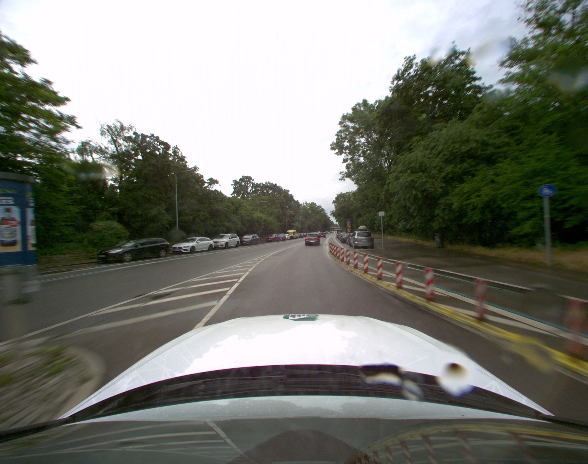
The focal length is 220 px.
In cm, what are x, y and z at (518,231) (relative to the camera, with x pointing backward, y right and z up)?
(-983, 983, -4)

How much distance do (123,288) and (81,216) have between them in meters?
15.9

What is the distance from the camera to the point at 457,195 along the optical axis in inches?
458

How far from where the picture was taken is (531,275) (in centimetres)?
625

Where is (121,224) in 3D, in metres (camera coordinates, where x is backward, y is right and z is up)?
(-21.26, -17.07, 0.62)

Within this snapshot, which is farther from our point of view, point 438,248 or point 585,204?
point 438,248

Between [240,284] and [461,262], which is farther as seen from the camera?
[461,262]

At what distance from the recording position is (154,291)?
5.94m

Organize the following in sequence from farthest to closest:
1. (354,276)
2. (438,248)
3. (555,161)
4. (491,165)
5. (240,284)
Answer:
(438,248) → (491,165) → (555,161) → (354,276) → (240,284)

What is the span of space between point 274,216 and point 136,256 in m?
43.5

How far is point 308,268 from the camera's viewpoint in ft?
30.3

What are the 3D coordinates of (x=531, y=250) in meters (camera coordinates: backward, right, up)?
(-8.70, 9.23, -0.79)

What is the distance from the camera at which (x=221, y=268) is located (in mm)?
9764

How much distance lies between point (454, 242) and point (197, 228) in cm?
2717

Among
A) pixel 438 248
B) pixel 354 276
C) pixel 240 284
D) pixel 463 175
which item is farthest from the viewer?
pixel 438 248

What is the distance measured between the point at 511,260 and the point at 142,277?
14.6 meters

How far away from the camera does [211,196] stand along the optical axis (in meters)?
33.9

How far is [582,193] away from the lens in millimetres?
6961

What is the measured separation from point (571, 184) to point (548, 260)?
3.08 m

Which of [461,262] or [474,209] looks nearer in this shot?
[461,262]

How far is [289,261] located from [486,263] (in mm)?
8277

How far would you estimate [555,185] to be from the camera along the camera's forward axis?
7.76 m

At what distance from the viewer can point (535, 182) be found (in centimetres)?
809
